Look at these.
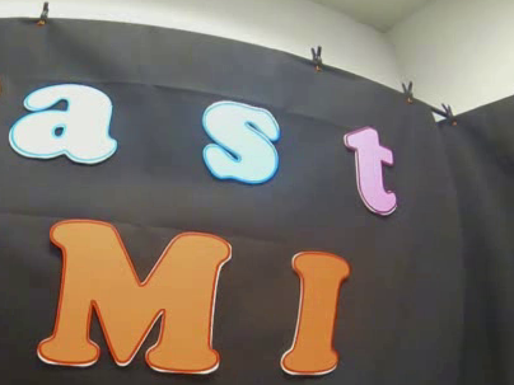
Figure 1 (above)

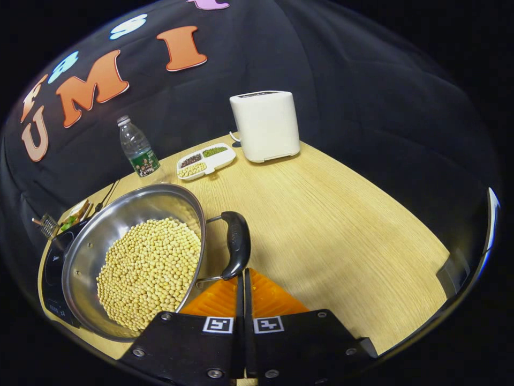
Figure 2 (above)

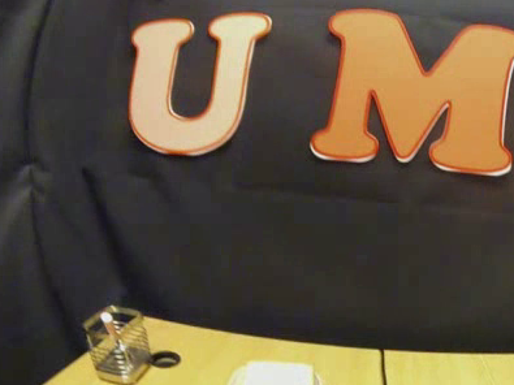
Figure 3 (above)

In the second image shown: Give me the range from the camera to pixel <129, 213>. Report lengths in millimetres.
Roughly 240 mm.

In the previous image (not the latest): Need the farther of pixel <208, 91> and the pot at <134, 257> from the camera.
Pixel <208, 91>, it's more distant.

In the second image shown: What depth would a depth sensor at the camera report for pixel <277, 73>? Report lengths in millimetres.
Maybe 542 mm.

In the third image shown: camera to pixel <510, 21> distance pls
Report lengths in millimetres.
Roughly 589 mm from the viewpoint.

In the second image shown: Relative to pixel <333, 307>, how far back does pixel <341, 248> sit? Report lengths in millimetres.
Roughly 55 mm.

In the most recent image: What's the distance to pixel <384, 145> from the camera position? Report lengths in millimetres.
Roughly 684 mm.

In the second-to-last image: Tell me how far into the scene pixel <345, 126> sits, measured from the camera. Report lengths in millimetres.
Close to 604 mm.

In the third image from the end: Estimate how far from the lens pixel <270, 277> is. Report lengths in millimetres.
Looks like 826 mm.

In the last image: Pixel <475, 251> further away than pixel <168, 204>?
no

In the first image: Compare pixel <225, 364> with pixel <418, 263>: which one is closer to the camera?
Pixel <225, 364>, I think.

